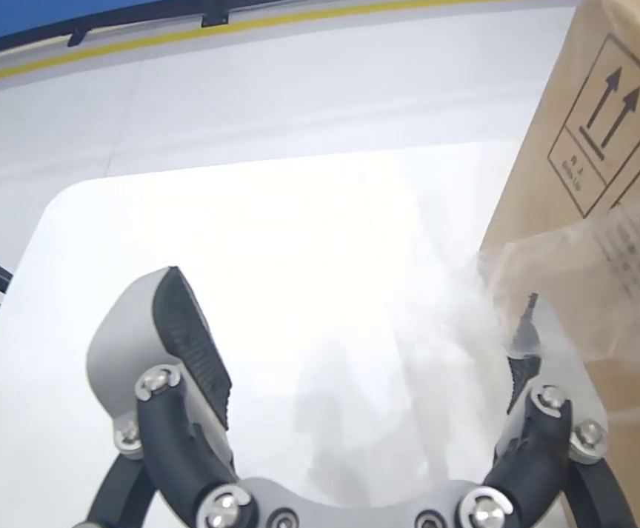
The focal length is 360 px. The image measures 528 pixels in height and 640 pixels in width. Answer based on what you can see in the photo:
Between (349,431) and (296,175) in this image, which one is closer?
(349,431)

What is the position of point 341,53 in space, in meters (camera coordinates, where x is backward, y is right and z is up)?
(-1.570, 0.092, 0.926)

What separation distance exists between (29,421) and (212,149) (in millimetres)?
1214

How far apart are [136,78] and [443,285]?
5.991 feet

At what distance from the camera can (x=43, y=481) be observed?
0.193 metres

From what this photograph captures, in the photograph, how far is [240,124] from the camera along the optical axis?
4.468 feet

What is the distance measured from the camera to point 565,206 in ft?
0.419

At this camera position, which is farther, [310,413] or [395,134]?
[395,134]

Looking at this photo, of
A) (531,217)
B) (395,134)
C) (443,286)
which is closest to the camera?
(531,217)

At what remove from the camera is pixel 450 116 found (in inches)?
50.65

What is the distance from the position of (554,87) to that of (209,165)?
1.247m

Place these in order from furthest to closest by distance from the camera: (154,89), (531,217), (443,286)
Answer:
(154,89)
(443,286)
(531,217)

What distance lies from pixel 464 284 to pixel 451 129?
3.938 ft

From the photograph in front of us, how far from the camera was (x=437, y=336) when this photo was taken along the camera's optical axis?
208mm

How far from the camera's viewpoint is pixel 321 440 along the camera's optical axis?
187 mm

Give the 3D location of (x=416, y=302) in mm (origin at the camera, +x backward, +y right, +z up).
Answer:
(-222, 62, -25)

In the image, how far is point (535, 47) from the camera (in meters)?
1.488

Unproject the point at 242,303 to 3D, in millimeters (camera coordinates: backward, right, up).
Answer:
(-238, -51, -27)

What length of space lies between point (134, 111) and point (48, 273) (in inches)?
56.96

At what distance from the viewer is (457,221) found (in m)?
0.251

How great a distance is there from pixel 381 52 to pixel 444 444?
1.729m

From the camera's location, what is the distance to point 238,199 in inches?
11.42

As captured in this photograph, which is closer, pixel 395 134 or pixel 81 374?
pixel 81 374
